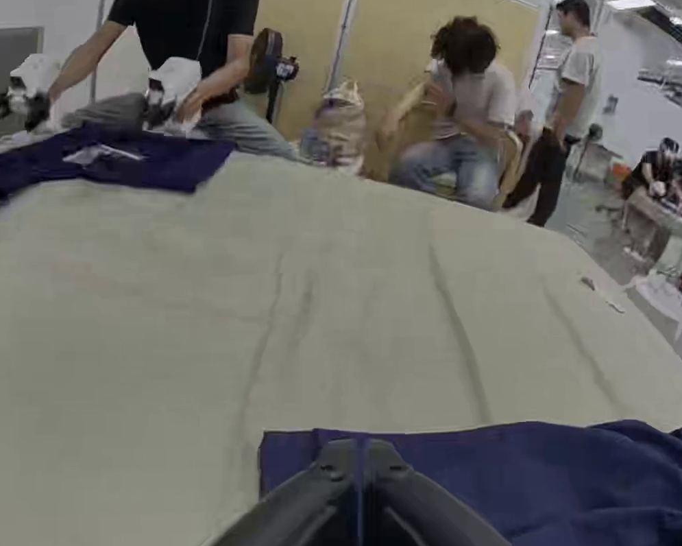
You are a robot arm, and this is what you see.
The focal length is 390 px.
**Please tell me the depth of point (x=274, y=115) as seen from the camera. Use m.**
roughly 1.98 m

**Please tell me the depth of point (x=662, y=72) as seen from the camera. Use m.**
roughly 5.72 m

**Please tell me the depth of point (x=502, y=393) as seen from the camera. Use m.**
roughly 0.47 m

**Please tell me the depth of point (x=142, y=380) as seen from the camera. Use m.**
roughly 0.37 m

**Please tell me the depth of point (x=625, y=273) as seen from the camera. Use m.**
roughly 2.52 m

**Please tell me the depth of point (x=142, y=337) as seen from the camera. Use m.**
roughly 0.42 m

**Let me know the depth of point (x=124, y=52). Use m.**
roughly 1.55 m

